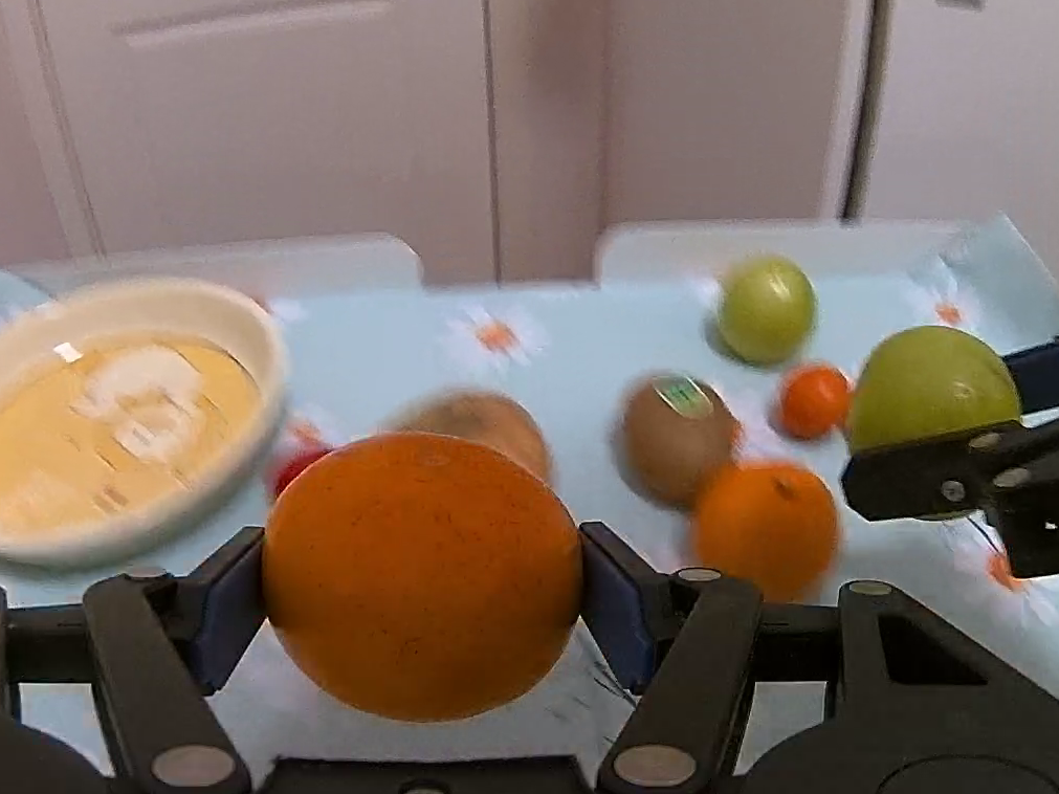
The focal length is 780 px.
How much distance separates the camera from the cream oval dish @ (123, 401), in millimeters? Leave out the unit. 391
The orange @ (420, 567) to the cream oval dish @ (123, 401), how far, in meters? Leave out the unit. 0.315
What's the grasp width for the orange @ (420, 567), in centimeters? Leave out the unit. 5.4
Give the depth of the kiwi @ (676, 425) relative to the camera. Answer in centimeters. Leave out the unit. 30.9
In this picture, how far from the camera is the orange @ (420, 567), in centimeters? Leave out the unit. 11.8
